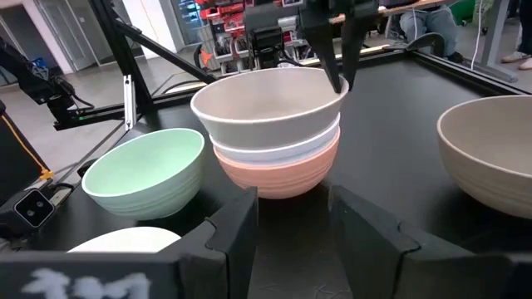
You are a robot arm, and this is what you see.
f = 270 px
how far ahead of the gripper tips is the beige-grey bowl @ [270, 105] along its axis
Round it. 27 centimeters
